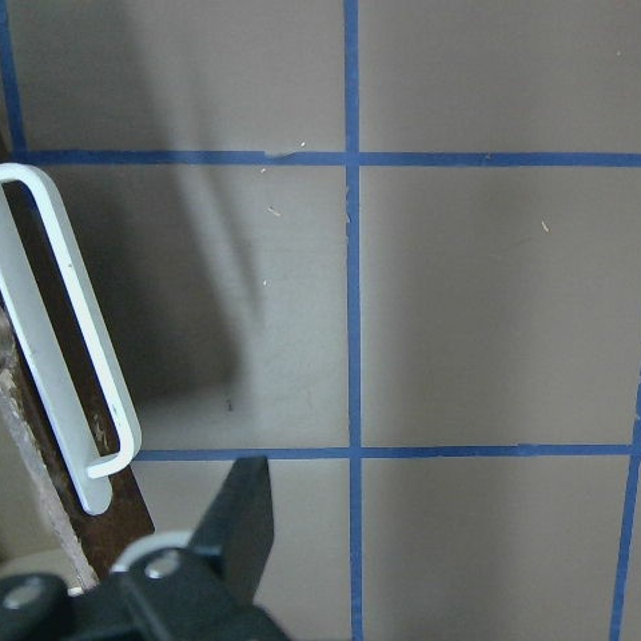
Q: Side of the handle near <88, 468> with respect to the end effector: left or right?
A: left
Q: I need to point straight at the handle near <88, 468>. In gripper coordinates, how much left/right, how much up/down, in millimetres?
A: left 186, then down 74
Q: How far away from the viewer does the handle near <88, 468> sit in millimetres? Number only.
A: 329
